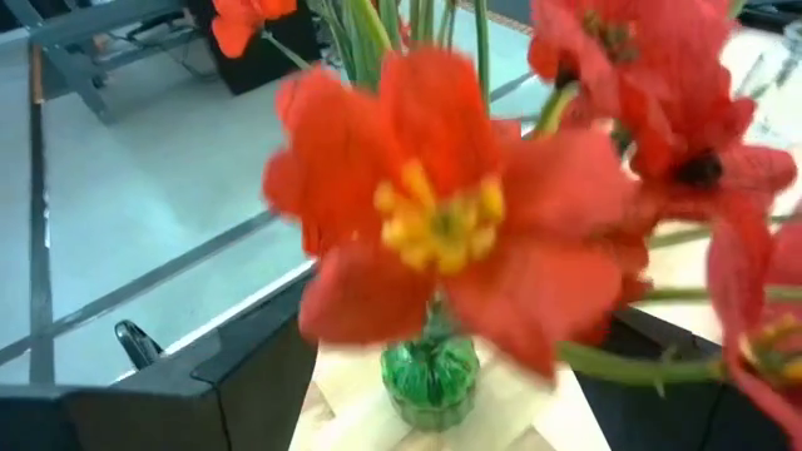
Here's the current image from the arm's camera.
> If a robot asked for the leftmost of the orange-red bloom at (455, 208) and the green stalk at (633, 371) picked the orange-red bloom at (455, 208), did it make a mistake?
No.
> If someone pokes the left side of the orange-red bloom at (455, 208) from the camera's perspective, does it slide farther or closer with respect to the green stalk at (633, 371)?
Closer.
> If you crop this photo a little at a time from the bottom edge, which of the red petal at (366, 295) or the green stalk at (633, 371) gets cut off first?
The green stalk.
